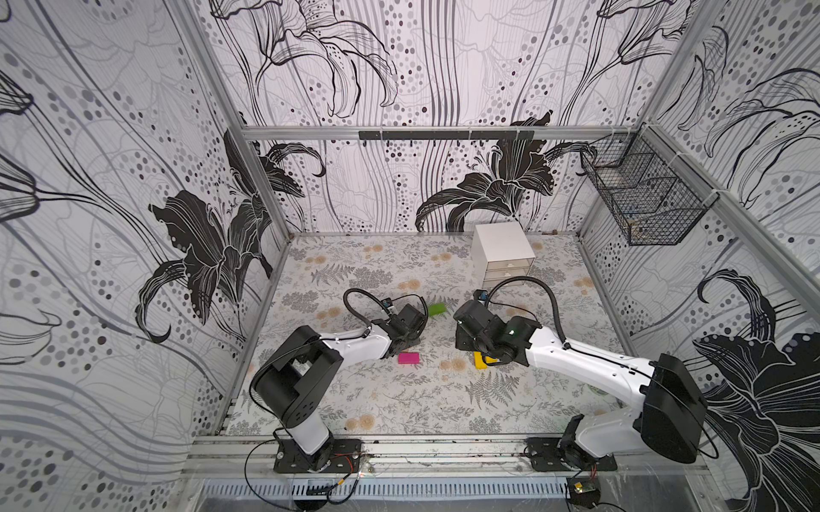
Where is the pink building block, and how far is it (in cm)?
(407, 358), 90.9 cm
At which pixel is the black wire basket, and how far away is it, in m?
(650, 189), 0.906 m
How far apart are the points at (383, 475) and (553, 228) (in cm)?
104.5
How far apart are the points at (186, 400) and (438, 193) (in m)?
0.945
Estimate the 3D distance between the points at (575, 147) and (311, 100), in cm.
81.7
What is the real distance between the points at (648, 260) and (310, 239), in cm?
115.4
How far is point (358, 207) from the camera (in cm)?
117.5
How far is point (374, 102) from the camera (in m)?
0.888
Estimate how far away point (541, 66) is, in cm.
81.8
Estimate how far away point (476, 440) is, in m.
0.785
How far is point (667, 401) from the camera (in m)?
0.410
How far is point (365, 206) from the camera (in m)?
1.177
